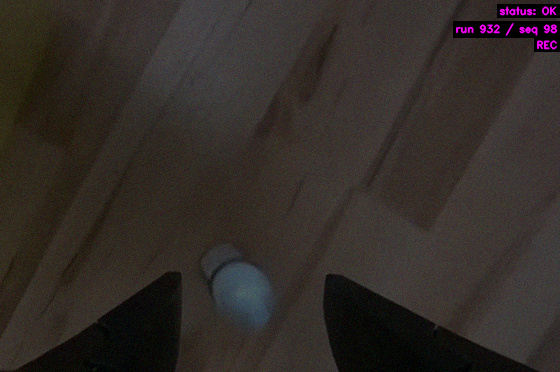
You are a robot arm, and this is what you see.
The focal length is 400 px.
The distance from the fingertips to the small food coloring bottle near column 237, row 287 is 10 mm.
